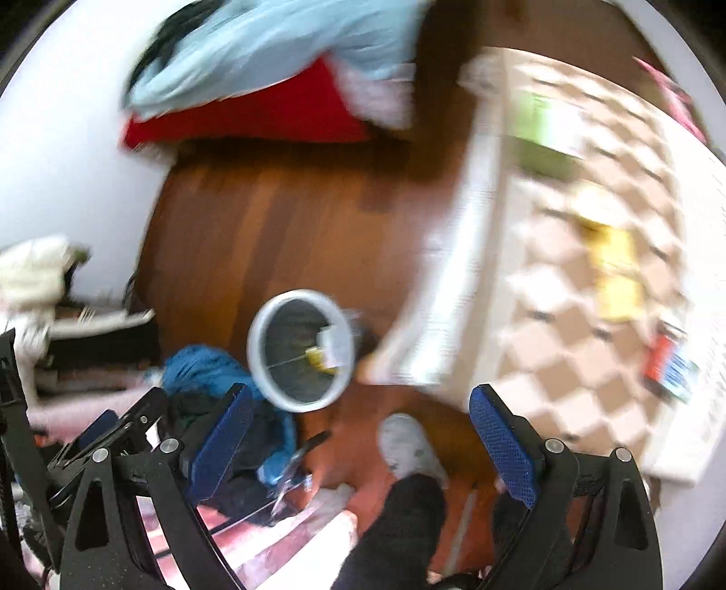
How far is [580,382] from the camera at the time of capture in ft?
0.719

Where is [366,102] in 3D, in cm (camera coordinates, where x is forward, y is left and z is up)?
(53.9, -1.4, 49.1)

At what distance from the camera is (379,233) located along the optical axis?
787 mm

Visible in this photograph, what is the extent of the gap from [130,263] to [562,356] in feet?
6.287

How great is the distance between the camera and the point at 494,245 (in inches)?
10.55

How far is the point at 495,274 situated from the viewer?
0.875 ft

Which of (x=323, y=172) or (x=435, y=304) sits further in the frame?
(x=323, y=172)

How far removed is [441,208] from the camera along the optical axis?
0.720 m

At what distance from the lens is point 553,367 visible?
23.4 cm

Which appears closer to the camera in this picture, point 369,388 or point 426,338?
point 426,338

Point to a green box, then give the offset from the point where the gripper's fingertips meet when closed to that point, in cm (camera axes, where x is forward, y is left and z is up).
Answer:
(540, 132), offset (6.9, -18.1, 21.4)

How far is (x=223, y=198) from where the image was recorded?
1088 mm

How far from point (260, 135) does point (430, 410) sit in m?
1.086

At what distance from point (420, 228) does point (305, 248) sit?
371 mm

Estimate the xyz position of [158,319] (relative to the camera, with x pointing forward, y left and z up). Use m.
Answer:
(1.238, 1.103, -0.061)

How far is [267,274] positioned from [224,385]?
1.323 ft

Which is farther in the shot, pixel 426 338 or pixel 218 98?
pixel 218 98

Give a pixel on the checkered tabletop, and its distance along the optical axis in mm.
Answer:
(567,327), 231 mm

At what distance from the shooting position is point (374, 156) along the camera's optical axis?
0.812 meters
